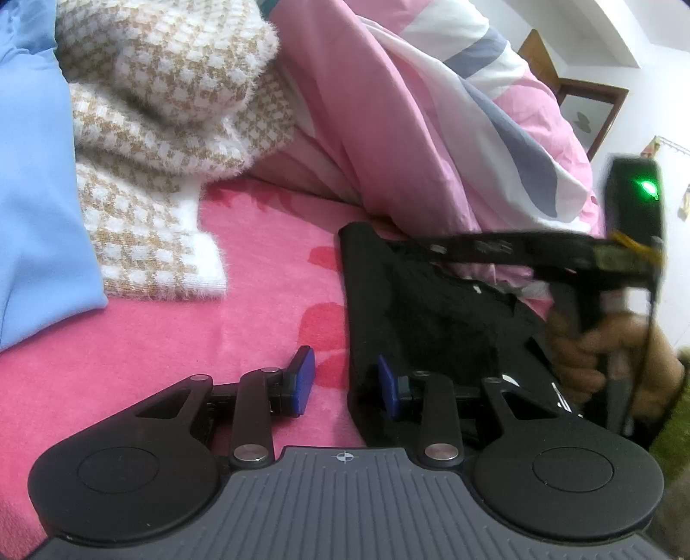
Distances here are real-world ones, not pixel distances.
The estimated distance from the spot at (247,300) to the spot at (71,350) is 9.0 centimeters.
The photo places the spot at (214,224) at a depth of 19.7 centimeters.
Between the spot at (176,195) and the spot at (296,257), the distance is 9.1 centimeters.
